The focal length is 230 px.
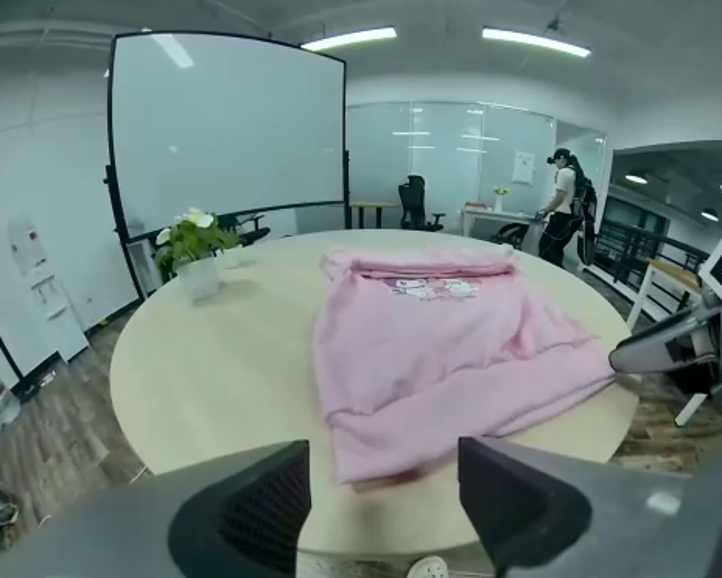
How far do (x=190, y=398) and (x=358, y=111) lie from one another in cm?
443.4

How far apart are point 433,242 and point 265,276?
513 mm

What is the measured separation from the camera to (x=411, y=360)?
0.195m

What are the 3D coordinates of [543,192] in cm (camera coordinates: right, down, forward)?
(272.6, -158.3, 294.2)

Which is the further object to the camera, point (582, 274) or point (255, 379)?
point (582, 274)

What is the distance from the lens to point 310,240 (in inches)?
30.56

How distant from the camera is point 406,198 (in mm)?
3191

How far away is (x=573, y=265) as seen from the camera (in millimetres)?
3235

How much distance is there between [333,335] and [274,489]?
7.08 inches

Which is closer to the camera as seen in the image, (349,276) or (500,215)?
(349,276)

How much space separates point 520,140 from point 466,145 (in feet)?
2.712

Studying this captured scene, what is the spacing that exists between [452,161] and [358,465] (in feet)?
13.219

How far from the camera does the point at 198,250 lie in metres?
0.335

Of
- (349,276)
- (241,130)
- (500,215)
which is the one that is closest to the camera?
(349,276)

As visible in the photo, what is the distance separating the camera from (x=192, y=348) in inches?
9.51

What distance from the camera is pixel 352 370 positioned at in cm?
19.0

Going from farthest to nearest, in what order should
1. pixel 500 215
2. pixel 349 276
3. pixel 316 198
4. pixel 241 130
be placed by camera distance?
pixel 500 215
pixel 316 198
pixel 241 130
pixel 349 276

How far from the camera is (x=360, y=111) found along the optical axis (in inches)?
135.72

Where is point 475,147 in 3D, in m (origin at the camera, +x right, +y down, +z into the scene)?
(1.647, -2.180, 3.100)

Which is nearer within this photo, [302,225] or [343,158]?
[343,158]

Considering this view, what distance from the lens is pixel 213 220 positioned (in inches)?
13.70

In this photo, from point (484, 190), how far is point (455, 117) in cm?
119.6

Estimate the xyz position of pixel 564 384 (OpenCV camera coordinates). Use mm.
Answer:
(176, 77, 149)
